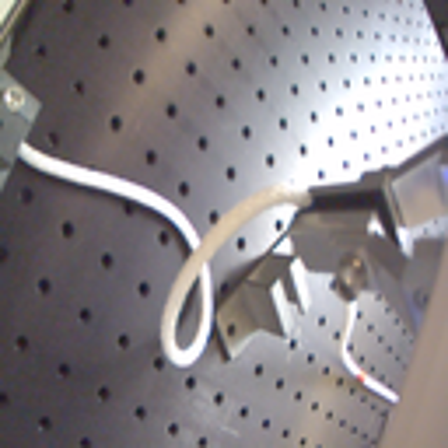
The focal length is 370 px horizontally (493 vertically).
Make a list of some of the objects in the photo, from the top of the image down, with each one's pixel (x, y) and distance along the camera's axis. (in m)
thin white wire: [106, 183]; 0.175 m
metal bracket: [271, 299]; 0.214 m

